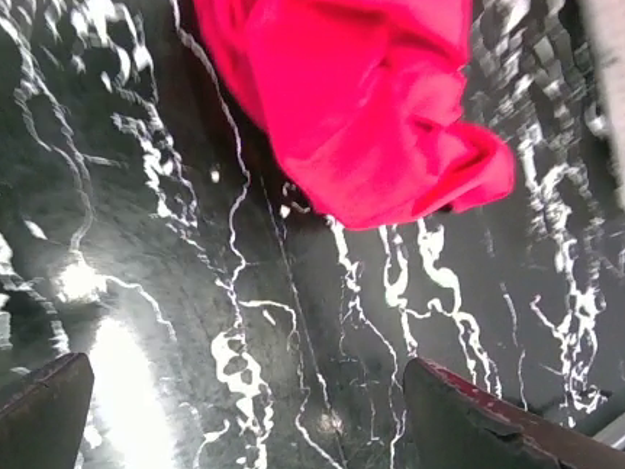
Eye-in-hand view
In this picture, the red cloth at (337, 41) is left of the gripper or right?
right
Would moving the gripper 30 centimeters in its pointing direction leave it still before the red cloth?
no
